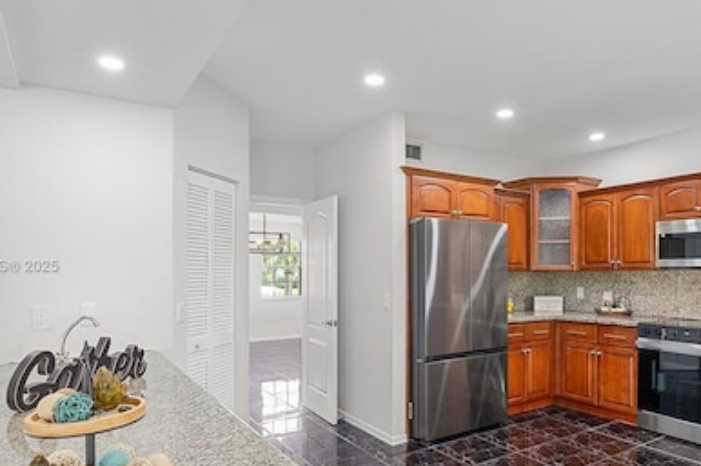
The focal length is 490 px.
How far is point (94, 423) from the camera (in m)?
1.189
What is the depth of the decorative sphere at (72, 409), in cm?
122.1
